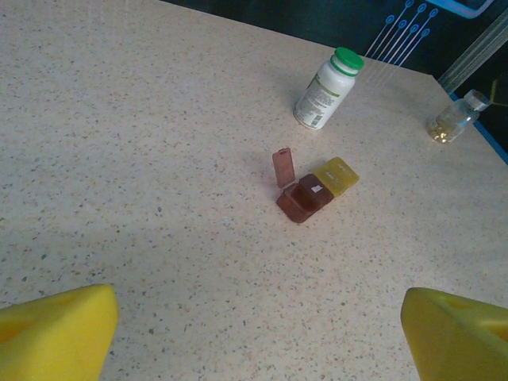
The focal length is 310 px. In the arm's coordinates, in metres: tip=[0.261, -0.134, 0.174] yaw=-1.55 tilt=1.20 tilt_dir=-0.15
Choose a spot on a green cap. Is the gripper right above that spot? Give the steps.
Green cap: pixel (348, 59)
Going straight down, the gripper lands at: (166, 380)
Offset right in the image ≈ 0.137 m
Offset up in the image ≈ 0.329 m
Image right, in the arm's axes = (cos(yaw), sin(yaw)) = (cos(-1.55), sin(-1.55)) = (0.021, -1.000)
Image up, in the arm's axes = (-sin(yaw), cos(yaw)) = (1.000, 0.021)
Move = offset right * image right + offset up * image up = 0.137 * (0.021, -1.000) + 0.329 * (1.000, 0.021) = (0.332, -0.130) m
New position = tip + move = (0.261, -0.134) + (0.332, -0.130) = (0.593, -0.264) m
Length of the move = sqrt(0.332^2 + (-0.130)^2) = 0.357 m
Lined up (within 0.02 m)? 0.357 >= 0.02, so no
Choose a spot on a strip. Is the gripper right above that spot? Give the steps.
Strip: pixel (317, 189)
Going straight down, the gripper lands at: (166, 380)
Offset right in the image ≈ 0.126 m
Offset up in the image ≈ 0.188 m
Image right, in the arm's axes = (cos(yaw), sin(yaw)) = (cos(-1.55), sin(-1.55)) = (0.021, -1.000)
Image up, in the arm's axes = (-sin(yaw), cos(yaw)) = (1.000, 0.021)
Move = offset right * image right + offset up * image up = 0.126 * (0.021, -1.000) + 0.188 * (1.000, 0.021) = (0.191, -0.122) m
New position = tip + move = (0.261, -0.134) + (0.191, -0.122) = (0.452, -0.256) m
Length of the move = sqrt(0.191^2 + (-0.122)^2) = 0.227 m
Lined up (within 0.02 m)? 0.227 >= 0.02, so no
